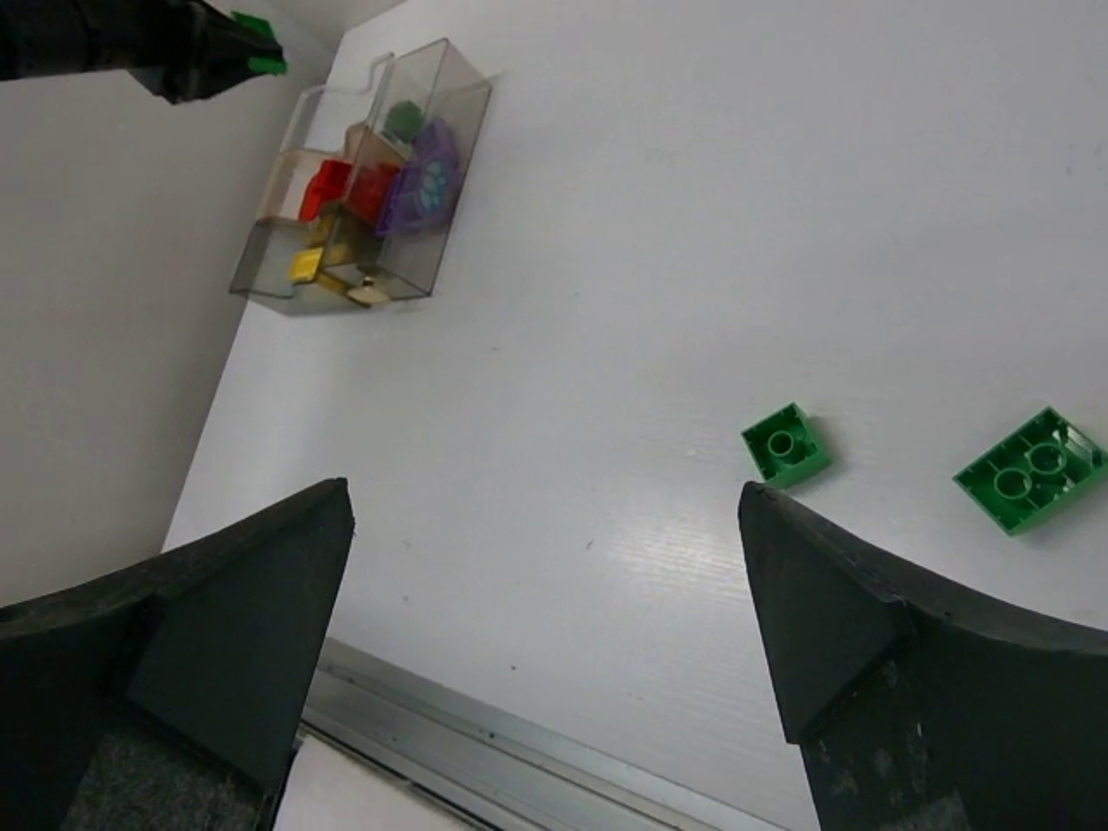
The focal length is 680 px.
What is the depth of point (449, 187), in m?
0.599
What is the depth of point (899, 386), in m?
0.332
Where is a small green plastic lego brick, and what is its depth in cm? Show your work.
Position in the image: (1048, 463)
Opposite edges: (1008, 438), (1060, 507)
Apparent size = √((1060 − 1008)² + (507 − 438)²) = 86 px
Physical size ≈ 3.3 cm
Distance = focal length × physical size ÷ apparent size = 680 × 3.3 ÷ 86 = 26.1 cm
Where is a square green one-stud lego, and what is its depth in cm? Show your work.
Position in the image: (786, 449)
Opposite edges: (768, 418), (803, 478)
Apparent size = √((803 − 768)² + (478 − 418)²) = 69 px
Physical size ≈ 3.4 cm
Distance = focal length × physical size ÷ apparent size = 680 × 3.4 ÷ 69 = 33.5 cm
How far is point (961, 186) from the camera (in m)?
0.345
